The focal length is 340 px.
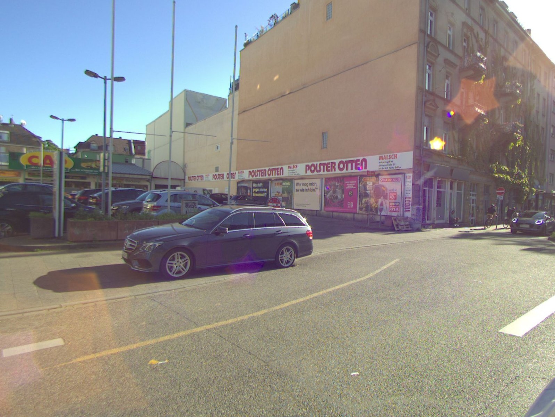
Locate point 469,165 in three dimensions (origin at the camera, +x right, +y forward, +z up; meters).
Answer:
(14.52, 25.43, 3.09)

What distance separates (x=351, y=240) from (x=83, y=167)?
44473mm

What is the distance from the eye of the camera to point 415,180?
20685mm

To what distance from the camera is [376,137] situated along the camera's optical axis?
23100 mm

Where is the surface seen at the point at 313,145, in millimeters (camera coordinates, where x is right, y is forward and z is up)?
(3012, 28869, 5121)

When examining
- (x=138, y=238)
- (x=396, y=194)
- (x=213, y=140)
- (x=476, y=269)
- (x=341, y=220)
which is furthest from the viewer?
(x=213, y=140)

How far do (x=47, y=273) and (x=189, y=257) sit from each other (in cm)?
273

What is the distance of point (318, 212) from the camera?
28.3 m

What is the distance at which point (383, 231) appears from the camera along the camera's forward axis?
17604 mm

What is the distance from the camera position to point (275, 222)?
8801mm

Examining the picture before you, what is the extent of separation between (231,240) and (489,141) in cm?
2744

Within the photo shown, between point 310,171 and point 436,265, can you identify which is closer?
point 436,265

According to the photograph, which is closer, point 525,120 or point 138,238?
point 138,238

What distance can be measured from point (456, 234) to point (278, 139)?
19.7 m

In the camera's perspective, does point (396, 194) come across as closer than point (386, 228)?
No

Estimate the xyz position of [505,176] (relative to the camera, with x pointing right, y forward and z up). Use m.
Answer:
(19.80, 29.19, 2.66)

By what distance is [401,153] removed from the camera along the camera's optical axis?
70.1 ft

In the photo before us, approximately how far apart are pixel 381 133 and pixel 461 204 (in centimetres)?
874

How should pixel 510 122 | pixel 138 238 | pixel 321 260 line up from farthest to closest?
pixel 510 122
pixel 321 260
pixel 138 238

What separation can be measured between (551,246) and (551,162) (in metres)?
34.6

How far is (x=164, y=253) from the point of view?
23.1 feet

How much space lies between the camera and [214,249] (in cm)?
767

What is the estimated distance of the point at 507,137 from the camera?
2899 cm
